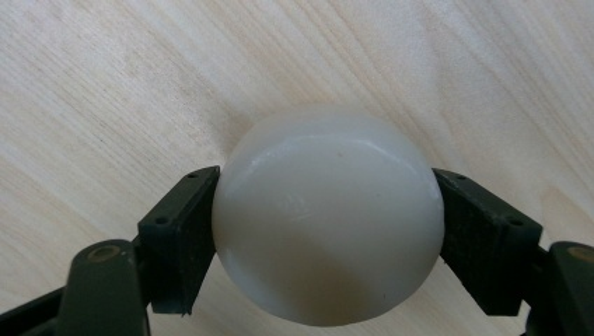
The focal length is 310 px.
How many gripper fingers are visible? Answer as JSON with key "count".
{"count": 2}
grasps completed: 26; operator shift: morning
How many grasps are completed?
26 grasps
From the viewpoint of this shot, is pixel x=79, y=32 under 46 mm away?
no
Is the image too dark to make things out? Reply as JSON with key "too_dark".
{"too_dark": false}
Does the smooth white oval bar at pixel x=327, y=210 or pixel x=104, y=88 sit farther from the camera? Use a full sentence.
Of the pair the smooth white oval bar at pixel x=327, y=210 and pixel x=104, y=88, the one farther out is pixel x=104, y=88.
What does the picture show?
A smooth, rounded whitish object sits between two black gripper fingers above a pale wood-grain surface.
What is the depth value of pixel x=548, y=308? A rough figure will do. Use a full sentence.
From where the picture was taken, pixel x=548, y=308 is about 60 mm away.
